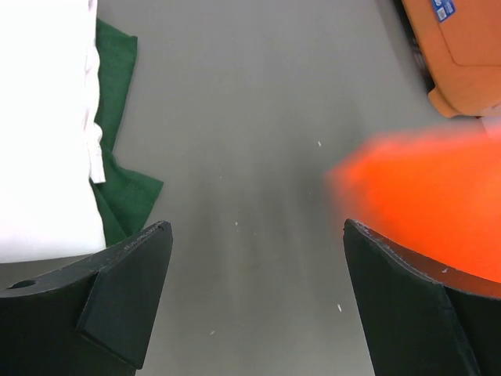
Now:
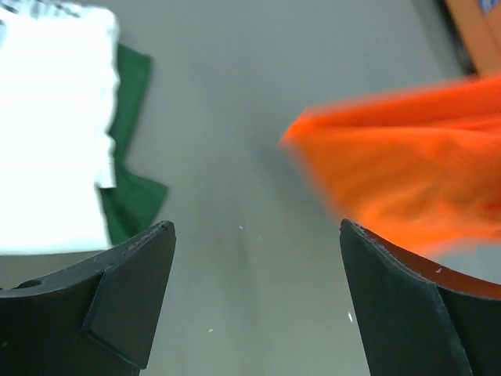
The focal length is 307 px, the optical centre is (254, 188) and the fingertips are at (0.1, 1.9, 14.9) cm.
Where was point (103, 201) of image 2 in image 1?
[96, 197]
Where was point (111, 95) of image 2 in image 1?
[96, 77]
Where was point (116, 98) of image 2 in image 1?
[98, 81]
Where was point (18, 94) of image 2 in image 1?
out of view
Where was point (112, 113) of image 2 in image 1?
[98, 98]
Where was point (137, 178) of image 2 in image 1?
[129, 173]
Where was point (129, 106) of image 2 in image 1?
[116, 91]
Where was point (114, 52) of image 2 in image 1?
[95, 30]
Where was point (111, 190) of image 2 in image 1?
[101, 185]
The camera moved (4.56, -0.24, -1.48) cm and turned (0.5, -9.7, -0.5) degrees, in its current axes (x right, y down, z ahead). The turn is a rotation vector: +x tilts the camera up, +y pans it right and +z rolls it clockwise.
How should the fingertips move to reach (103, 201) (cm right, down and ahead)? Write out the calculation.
Same point in image 1: (96, 197)
Lens distortion: small
Corrected for the turn = (96, 197) rotated by (-0.5, 9.7, 0.5) degrees = (157, 198)
Shift in x = 157 - 103 = 54 px
Pixels from centre = 157 - 254 = -97 px
Depth = (focal length · move right - pixels from centre · move ahead) / shift = (307 · 4.56 - (-97) · (-1.48)) / 54 = (1399.92 - 143.56) / 54 = 1256.36 / 54 = 23.3 cm
Right of the camera = (x - centre x) · depth / focal length = (103 - 254) · 23.3 / 307 = -11.5 cm
Down from the camera = (y - centre y) · depth / focal length = (201 - 188) · 23.3 / 307 = 1.0 cm
From the fingertips = (right, down, depth) - fingertips = (-11.5, 1.0, 23.3) - (0.1, 1.9, 14.9) = (-11.6, -0.9, 8.4) cm
Between the fingers? no
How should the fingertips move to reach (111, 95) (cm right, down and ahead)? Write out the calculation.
Same point in image 1: (96, 77)
Lens distortion: small
Corrected for the turn = (96, 77) rotated by (-0.5, 9.7, 0.5) degrees = (158, 86)
Shift in x = 158 - 111 = 47 px
Pixels from centre = 158 - 254 = -96 px
Depth = (focal length · move right - pixels from centre · move ahead) / shift = (307 · 4.56 - (-96) · (-1.48)) / 47 = (1399.92 - 142.08) / 47 = 1257.84 / 47 = 26.8 cm
Right of the camera = (x - centre x) · depth / focal length = (111 - 254) · 26.8 / 307 = -12.5 cm
Down from the camera = (y - centre y) · depth / focal length = (95 - 188) · 26.8 / 307 = -8.1 cm
From the fingertips = (right, down, depth) - fingertips = (-12.5, -8.1, 26.8) - (0.1, 1.9, 14.9) = (-12.6, -10.0, 11.9) cm
Between the fingers? no
